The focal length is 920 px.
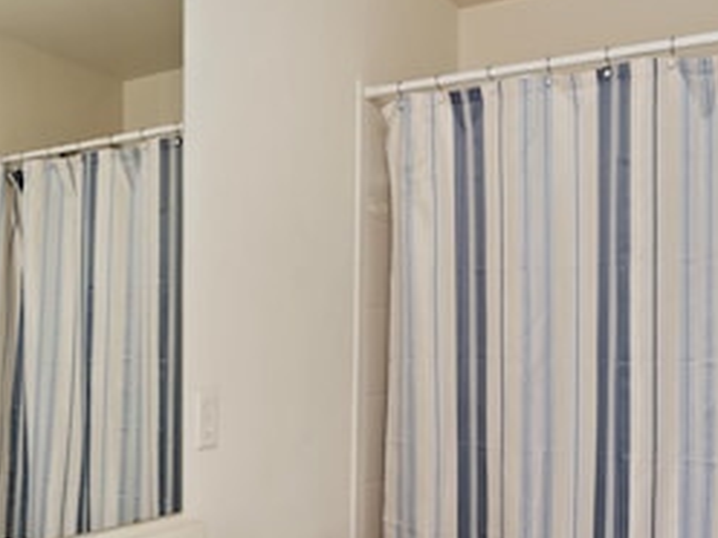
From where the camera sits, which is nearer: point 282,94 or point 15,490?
point 15,490

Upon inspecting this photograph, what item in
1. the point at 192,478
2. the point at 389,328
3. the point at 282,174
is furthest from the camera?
the point at 389,328

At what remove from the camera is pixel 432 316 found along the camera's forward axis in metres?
2.49

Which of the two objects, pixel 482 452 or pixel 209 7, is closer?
pixel 209 7

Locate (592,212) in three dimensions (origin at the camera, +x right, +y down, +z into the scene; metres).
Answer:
(0.54, -0.12, 2.38)

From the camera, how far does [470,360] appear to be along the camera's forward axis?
245cm

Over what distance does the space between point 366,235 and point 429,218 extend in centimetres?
18

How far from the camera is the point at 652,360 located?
2.29m

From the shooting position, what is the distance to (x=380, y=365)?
2622 mm

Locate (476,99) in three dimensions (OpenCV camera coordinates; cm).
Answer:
(28, -42, 253)

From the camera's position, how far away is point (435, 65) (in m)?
3.07

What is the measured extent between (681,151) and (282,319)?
38.7 inches

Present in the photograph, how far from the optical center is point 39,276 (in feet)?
5.01

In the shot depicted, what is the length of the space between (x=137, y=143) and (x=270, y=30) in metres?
0.55

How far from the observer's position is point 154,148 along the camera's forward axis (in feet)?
5.95

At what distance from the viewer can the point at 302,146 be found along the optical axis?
2.30m

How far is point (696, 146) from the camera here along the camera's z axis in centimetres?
230

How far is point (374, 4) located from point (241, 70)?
733 mm

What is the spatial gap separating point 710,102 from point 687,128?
0.23ft

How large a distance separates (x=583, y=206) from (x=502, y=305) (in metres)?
0.30

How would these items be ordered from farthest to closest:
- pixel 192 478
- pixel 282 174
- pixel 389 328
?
1. pixel 389 328
2. pixel 282 174
3. pixel 192 478

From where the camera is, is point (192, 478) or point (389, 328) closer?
point (192, 478)

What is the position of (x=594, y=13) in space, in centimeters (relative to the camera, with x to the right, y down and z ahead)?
(69, -76, 312)
